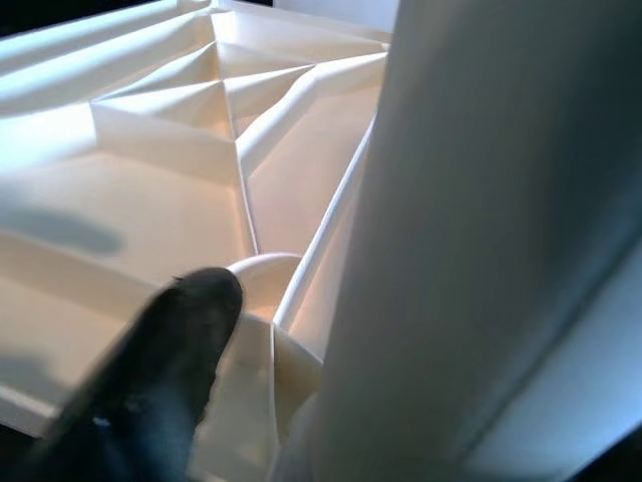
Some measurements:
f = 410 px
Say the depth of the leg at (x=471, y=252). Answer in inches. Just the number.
2.6
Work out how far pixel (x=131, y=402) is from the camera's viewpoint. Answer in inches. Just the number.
2.3
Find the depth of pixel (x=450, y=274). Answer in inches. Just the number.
2.7
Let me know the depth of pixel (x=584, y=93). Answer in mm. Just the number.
80
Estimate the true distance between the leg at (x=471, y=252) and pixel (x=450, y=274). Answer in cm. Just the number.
0.5
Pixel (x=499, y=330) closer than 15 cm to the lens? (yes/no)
yes
